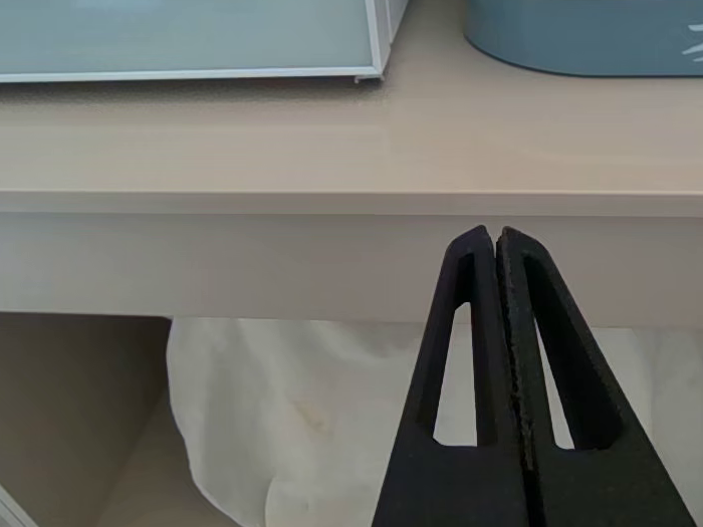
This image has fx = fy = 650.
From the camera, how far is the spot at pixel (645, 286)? 0.345 metres
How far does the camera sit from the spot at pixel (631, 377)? 0.505 metres
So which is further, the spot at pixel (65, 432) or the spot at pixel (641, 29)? The spot at pixel (65, 432)
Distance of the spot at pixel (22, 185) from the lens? 0.383 metres
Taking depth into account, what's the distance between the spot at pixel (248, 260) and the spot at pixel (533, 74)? 0.217 metres
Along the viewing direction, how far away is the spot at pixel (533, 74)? 0.418 metres
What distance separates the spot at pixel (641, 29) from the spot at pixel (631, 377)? 0.272 metres
